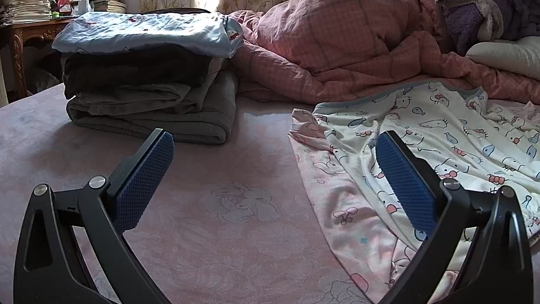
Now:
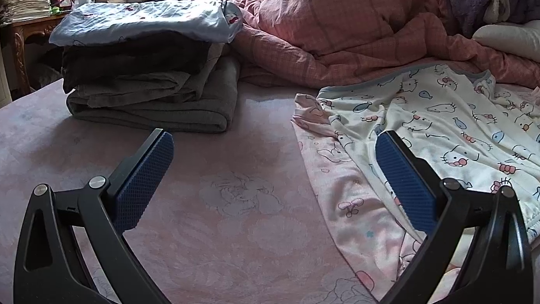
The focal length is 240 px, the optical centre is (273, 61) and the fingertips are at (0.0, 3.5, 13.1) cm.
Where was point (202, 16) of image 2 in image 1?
[205, 31]
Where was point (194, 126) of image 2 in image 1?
[194, 137]
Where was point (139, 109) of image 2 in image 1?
[140, 119]
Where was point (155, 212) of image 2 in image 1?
[157, 217]
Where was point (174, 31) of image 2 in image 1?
[177, 44]
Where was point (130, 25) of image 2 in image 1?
[134, 37]
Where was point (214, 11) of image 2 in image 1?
[216, 26]
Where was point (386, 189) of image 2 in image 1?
[378, 199]
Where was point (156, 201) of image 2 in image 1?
[157, 207]
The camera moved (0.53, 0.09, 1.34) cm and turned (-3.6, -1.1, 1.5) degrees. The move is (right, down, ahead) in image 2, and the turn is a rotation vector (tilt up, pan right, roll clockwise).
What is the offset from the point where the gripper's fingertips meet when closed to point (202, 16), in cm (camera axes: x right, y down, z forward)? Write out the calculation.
In image 1: (205, 31)
Lens distortion: small
Corrected for the turn = (205, 31) rotated by (3.6, 1.1, -1.5) degrees = (208, 17)
Parallax in x = 208 - 202 = 6 px, too small to triangulate
Depth by eye ≈ 31.4 cm
Right of the camera ≈ -9.7 cm
Down from the camera ≈ -6.2 cm
Offset = (right, down, depth) - fingertips = (-9.7, -6.2, 31.4) - (0.0, 3.5, 13.1) = (-9.7, -9.7, 18.3) cm
Would the fingertips close on that exact spot? no
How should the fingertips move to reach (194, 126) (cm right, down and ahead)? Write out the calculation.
In image 1: (194, 137)
Lens distortion: small
Corrected for the turn = (194, 137) rotated by (3.6, 1.1, -1.5) degrees = (202, 122)
Parallax in x = 202 - 194 = 8 px, too small to triangulate
Depth by eye ≈ 29.9 cm
Right of the camera ≈ -10.4 cm
Down from the camera ≈ 8.6 cm
Offset = (right, down, depth) - fingertips = (-10.4, 8.6, 29.9) - (0.0, 3.5, 13.1) = (-10.4, 5.1, 16.8) cm
Would the fingertips close on that exact spot? no
